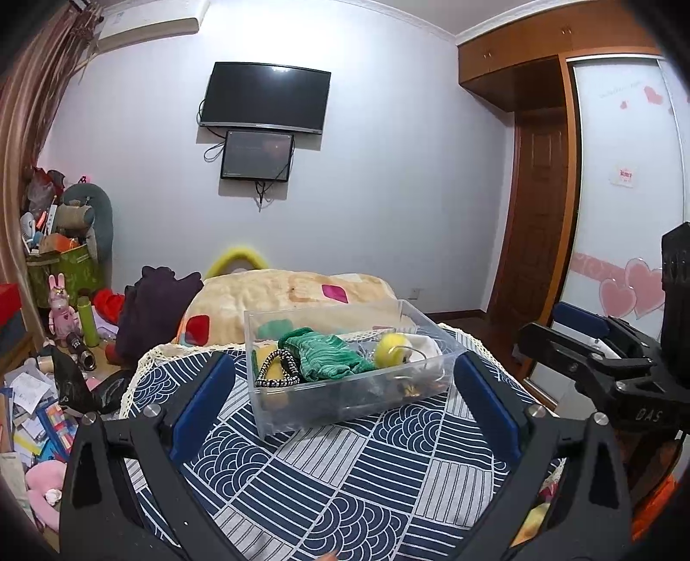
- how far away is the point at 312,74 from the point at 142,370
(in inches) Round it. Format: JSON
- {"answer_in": 65}
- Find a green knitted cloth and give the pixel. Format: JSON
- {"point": [328, 354]}
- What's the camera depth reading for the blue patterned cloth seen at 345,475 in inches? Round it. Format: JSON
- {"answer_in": 8}
